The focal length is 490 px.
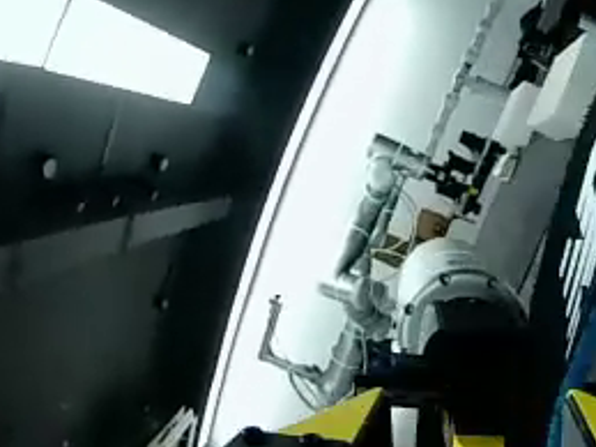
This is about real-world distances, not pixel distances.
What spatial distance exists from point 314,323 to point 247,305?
2.636 ft

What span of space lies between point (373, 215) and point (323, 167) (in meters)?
3.193

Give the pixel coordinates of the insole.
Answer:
(594, 226)

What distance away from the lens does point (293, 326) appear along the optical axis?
16.712 ft

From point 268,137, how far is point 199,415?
3.344 metres

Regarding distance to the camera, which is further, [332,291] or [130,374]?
[130,374]

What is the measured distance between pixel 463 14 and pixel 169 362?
5.064 m

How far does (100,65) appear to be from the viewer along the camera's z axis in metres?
1.732

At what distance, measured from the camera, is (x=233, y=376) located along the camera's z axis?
547.3 cm

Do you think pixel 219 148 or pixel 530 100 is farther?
pixel 219 148

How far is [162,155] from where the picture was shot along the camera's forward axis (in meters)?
4.216

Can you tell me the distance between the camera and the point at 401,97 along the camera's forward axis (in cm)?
448.9

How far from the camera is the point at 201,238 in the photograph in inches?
210.50

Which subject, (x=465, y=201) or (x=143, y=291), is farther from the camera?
(x=143, y=291)

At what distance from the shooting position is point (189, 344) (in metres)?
5.535

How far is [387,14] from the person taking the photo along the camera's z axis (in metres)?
4.492

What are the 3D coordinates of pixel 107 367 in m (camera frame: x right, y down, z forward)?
(-2.046, 1.383, 4.528)

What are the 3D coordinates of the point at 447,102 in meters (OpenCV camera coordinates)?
(1.200, -1.007, 3.770)
